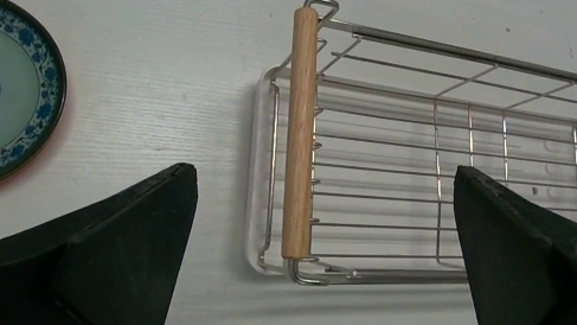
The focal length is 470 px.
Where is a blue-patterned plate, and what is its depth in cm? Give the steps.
Position in the image: (18, 77)
Opposite edges: (17, 7), (17, 169)
Apparent span = 169 - 7 = 162 px
Real span ≈ 12.2 cm
Depth = focal length * real span / apparent span = 470 * 12.2 / 162 = 35.4 cm
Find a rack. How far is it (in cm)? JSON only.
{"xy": [370, 113], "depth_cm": 48.1}
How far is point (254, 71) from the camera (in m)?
0.447
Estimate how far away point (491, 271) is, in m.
0.111
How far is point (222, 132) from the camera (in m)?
0.423
